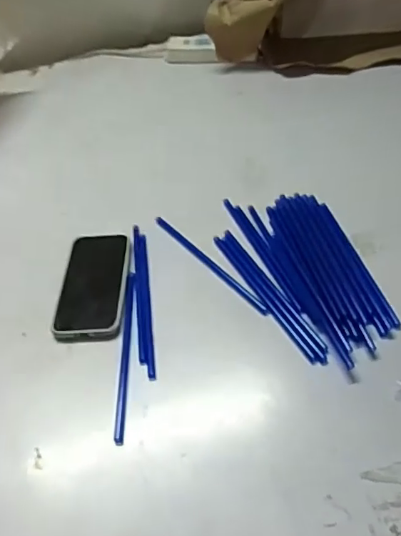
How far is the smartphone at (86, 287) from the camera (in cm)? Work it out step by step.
Edges: (98, 235), (84, 340)
Actual span across the view ≈ 12.8 cm
Span in pixels = √((98 - 84)² + (340 - 235)²) = 106 px
Focal length ≈ 510 px
Depth = focal length × actual span / span in pixels = 510 × 12.8 / 106 = 61.6 cm
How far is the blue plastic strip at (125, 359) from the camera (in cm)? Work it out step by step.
Edges: (132, 272), (118, 446)
Actual span across the view ≈ 19.0 cm
Span in pixels = √((132 - 118)² + (446 - 272)²) = 175 px
Depth = focal length × actual span / span in pixels = 510 × 19.0 / 175 = 55.4 cm
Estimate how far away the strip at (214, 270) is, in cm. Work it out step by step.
Edges: (156, 217), (268, 314)
Actual span across the view ≈ 18.7 cm
Span in pixels = √((268 - 156)² + (314 - 217)²) = 148 px
Depth = focal length × actual span / span in pixels = 510 × 18.7 / 148 = 64.4 cm
